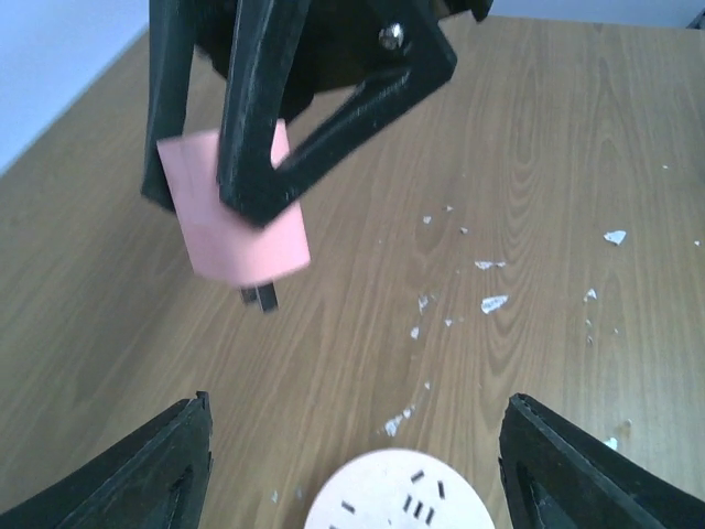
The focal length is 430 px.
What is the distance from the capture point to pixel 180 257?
36.3 cm

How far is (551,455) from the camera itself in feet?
0.236

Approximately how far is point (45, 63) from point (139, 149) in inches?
6.41

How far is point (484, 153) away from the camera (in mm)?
406

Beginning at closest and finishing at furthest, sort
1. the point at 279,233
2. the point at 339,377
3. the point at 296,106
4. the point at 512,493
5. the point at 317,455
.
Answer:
the point at 512,493
the point at 279,233
the point at 296,106
the point at 317,455
the point at 339,377

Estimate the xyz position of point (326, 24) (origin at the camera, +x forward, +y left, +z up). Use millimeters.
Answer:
(122, 7, 69)

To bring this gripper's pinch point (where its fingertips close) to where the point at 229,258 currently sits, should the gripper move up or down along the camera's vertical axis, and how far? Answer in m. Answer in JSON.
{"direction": "up", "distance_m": 0.037}

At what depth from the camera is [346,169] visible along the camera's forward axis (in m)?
0.408

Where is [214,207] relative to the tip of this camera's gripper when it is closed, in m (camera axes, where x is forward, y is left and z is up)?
(0.022, 0.038, 0.051)

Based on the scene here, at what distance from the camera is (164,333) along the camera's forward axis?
1.064 feet

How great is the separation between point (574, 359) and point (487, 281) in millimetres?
80

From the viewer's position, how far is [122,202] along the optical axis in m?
0.404

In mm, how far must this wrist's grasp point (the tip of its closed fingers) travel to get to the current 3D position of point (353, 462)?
162

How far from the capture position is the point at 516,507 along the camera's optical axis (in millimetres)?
85

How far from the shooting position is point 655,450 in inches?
10.09

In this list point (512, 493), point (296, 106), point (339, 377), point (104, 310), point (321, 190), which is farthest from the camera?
point (321, 190)

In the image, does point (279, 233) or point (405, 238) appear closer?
point (279, 233)

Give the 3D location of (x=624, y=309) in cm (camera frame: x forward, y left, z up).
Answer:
(30.8, -19.7, -2.9)

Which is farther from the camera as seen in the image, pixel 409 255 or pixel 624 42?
pixel 624 42

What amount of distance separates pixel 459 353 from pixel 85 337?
0.279 m

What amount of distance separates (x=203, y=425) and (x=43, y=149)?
50.2 centimetres

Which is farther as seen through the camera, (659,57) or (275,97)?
(659,57)

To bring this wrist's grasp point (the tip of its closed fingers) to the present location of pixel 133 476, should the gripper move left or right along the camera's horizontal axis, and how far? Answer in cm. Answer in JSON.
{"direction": "left", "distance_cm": 3.2}

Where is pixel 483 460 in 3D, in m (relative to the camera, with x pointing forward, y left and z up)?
(0.260, -0.080, -0.116)

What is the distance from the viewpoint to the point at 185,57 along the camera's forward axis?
0.451ft

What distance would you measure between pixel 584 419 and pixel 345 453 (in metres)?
0.151

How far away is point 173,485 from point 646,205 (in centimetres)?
40.9
